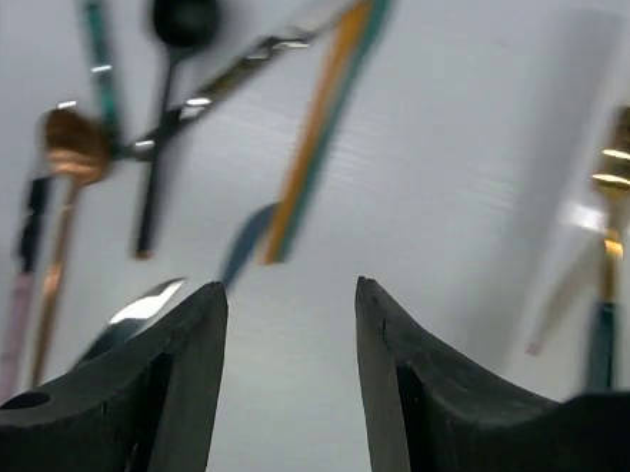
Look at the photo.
To crop this photo so the teal-patterned handle located at (102, 59) stays in but the teal handle located at (600, 354) is cut off, which side should I trim from, right or left? Return JSON.
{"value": "right"}
The teal-patterned handle located at (102, 59) is not as close as the teal handle located at (600, 354) to which side edge of the photo, left or right? Return JSON.
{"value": "right"}
Turn the image a quarter turn anticlockwise: which of the teal-patterned handle located at (102, 59) or the teal handle located at (600, 354) is then nearer the left-hand edge? Return JSON.
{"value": "the teal-patterned handle"}
